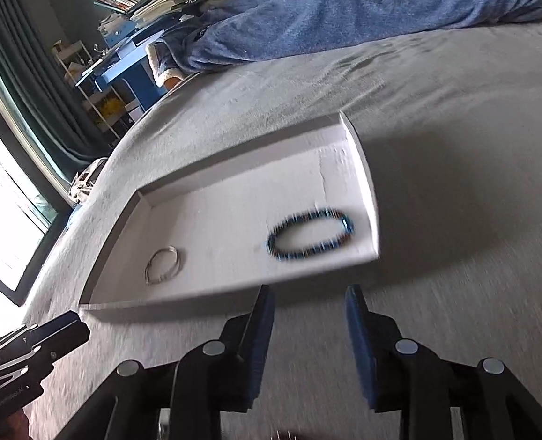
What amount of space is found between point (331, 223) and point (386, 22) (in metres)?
0.71

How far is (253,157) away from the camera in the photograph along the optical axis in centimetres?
32.6

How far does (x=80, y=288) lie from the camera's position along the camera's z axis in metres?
0.34

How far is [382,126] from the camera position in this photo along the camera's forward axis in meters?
0.30

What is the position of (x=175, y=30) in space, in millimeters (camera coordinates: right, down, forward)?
(-397, -737, 911)

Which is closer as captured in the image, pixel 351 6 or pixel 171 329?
pixel 171 329

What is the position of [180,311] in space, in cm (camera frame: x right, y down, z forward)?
(-7.1, 7.0, 20.7)

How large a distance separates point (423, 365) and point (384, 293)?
0.11 meters

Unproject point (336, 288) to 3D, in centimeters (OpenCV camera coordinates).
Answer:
(3.9, 4.2, 16.9)

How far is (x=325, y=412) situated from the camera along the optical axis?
0.13m

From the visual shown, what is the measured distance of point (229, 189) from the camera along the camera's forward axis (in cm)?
32.8

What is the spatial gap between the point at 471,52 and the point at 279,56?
1.885 ft

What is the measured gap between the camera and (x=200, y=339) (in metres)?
0.20

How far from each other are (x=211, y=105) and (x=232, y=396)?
673 mm

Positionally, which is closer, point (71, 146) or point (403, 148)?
point (403, 148)

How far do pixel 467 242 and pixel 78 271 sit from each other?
1.604 feet

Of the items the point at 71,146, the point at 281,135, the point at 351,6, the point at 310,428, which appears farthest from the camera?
the point at 71,146

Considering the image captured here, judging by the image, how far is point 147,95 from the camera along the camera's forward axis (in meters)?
1.74

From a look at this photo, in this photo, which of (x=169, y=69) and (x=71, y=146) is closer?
(x=169, y=69)

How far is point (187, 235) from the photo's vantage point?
12.02 inches

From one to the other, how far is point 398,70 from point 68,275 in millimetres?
634

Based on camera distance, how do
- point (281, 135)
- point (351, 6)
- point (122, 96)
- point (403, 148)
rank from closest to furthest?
point (403, 148)
point (281, 135)
point (351, 6)
point (122, 96)

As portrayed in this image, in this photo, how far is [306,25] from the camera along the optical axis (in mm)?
708
